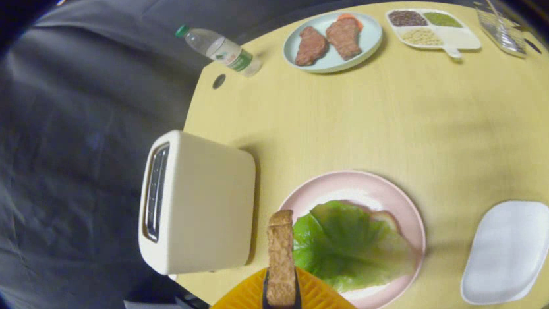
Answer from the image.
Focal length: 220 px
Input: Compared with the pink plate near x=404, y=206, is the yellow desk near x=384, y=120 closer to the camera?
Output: No
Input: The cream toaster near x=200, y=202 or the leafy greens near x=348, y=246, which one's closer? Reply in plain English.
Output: Of the leafy greens near x=348, y=246 and the cream toaster near x=200, y=202, nearest the camera position is the leafy greens.
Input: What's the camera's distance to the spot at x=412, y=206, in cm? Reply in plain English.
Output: Measured from the camera, the spot at x=412, y=206 is 19.8 cm away.
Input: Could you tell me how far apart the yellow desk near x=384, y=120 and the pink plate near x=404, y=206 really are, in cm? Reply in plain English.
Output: A straight line from the yellow desk near x=384, y=120 to the pink plate near x=404, y=206 would be 14.0 cm long.
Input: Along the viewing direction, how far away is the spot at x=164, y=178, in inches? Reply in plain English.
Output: The camera is separated from the spot at x=164, y=178 by 10.3 in.
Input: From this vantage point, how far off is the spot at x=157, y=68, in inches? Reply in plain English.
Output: From the lens, the spot at x=157, y=68 is about 27.7 in away.
